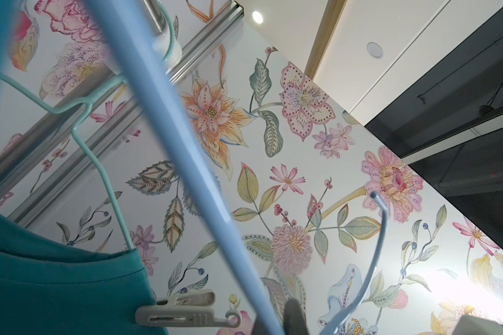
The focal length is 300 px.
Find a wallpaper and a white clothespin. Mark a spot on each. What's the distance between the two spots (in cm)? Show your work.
Wallpaper: pixel (299, 162), depth ≈ 68.9 cm
White clothespin: pixel (182, 311), depth ≈ 22.2 cm
Offset in the image plane ≈ 14.4 cm
Depth offset = 68.9 - 22.2 = 46.7 cm
Total distance = √(offset in the image plane² + depth offset²) = √(14.4² + 46.7²) = 48.9 cm
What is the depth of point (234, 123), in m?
0.695
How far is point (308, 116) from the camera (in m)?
0.716
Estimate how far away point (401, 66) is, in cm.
215.9
